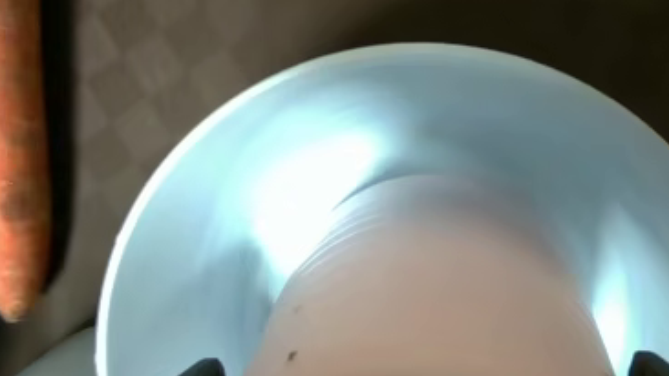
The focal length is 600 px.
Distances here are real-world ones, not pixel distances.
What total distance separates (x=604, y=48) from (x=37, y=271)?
15.3 cm

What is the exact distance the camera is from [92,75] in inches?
6.39

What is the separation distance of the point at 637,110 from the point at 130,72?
12.8cm

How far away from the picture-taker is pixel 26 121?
152mm

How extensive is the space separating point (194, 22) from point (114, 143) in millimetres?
38

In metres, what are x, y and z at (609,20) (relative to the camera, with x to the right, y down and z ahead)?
(0.065, -0.040, 0.134)

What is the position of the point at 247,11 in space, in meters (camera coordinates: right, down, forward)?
(-0.021, -0.044, 0.152)

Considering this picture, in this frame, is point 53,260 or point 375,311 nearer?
point 375,311

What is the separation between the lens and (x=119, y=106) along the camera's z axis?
16.2 centimetres

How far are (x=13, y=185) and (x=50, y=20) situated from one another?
1.73 inches

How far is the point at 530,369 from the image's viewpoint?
0.065 meters

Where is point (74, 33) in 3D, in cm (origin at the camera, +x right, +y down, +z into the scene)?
(-6.6, -4.0, 16.2)

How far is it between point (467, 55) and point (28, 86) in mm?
109

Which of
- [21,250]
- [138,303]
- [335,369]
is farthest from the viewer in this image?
[21,250]

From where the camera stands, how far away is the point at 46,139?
16.0 centimetres

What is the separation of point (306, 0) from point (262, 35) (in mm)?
14

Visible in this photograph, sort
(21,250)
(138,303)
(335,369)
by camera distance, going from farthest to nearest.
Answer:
(21,250)
(138,303)
(335,369)

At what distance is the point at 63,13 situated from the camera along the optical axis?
0.531 feet

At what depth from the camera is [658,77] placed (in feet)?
0.436

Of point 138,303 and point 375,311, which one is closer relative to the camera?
point 375,311

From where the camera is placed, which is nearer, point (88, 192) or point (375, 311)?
point (375, 311)

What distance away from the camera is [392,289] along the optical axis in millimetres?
78

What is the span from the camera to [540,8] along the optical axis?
137 millimetres
